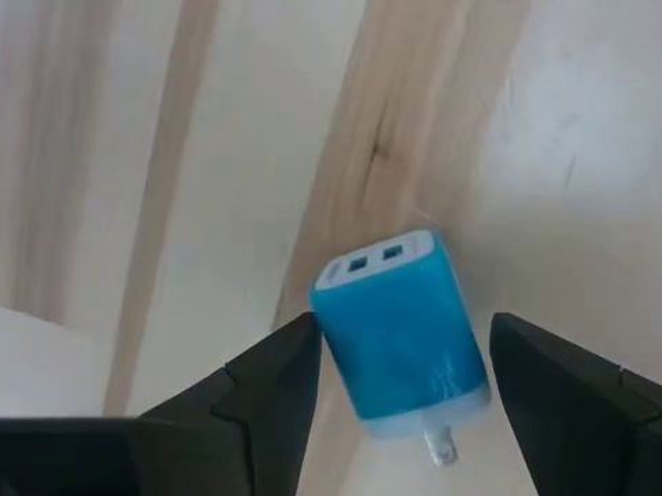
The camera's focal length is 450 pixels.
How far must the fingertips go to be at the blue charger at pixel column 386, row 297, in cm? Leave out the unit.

1.7

